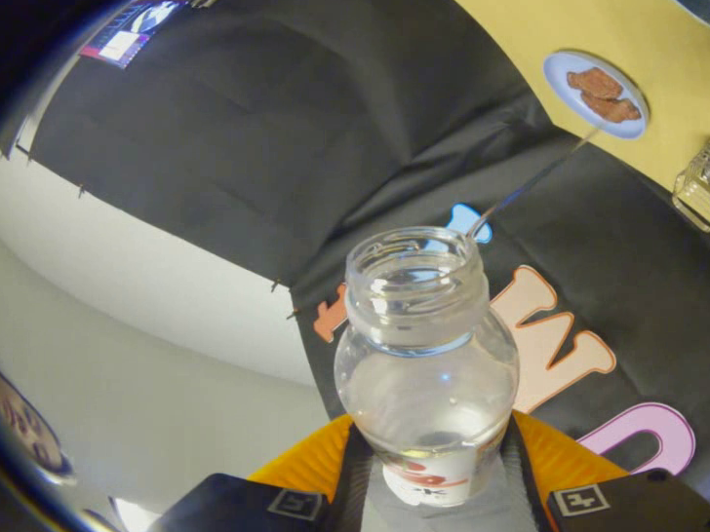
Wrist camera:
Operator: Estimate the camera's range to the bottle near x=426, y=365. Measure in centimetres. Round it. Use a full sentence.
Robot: In camera coordinates, the bottle near x=426, y=365 has a depth of 9 cm.
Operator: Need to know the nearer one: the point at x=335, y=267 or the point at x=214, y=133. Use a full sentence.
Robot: Looking at the point at x=335, y=267 and the point at x=214, y=133, the camera sits closer to the point at x=214, y=133.
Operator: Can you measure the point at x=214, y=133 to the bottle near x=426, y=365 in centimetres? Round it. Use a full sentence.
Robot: distance from the point at x=214, y=133 to the bottle near x=426, y=365 is roughly 121 cm
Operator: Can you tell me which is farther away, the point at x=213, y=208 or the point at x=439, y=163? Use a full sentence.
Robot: Of the point at x=213, y=208 and the point at x=439, y=163, the more distant from the viewpoint is the point at x=213, y=208.
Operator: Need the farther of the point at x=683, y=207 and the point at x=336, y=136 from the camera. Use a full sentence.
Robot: Given the point at x=683, y=207 and the point at x=336, y=136, the farther one from the lens is the point at x=336, y=136.
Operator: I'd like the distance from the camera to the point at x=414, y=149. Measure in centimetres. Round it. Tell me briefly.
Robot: The point at x=414, y=149 is at a depth of 112 cm.
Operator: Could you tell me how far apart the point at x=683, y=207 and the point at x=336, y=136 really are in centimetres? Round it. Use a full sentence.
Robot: As the crow flies, the point at x=683, y=207 to the point at x=336, y=136 is 109 cm.
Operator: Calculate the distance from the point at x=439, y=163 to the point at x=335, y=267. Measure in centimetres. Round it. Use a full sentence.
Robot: From the point at x=439, y=163 to the point at x=335, y=267 it is 66 cm.
